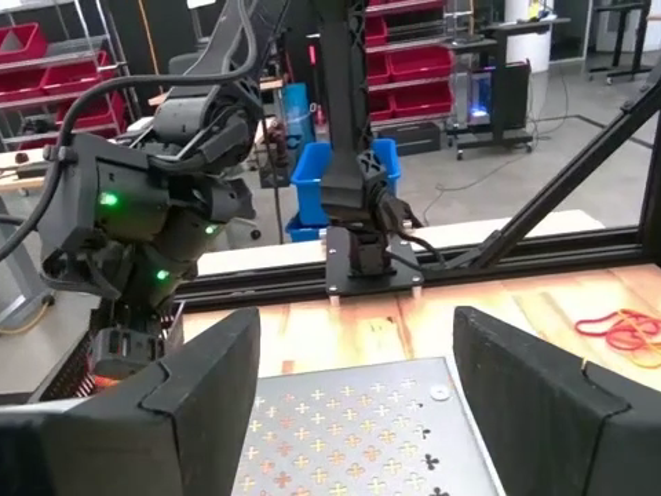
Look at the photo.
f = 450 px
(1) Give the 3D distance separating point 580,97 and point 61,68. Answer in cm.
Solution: 504.8 centimeters
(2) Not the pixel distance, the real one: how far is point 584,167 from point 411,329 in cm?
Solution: 27.6 centimeters
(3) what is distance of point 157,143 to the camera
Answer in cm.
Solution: 34.6 centimeters
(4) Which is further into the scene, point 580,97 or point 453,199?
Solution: Point 580,97
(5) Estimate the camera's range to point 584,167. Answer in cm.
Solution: 52.3 centimeters
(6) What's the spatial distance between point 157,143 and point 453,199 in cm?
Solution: 281.7 centimeters
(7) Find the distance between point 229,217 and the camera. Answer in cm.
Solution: 35.9 centimeters
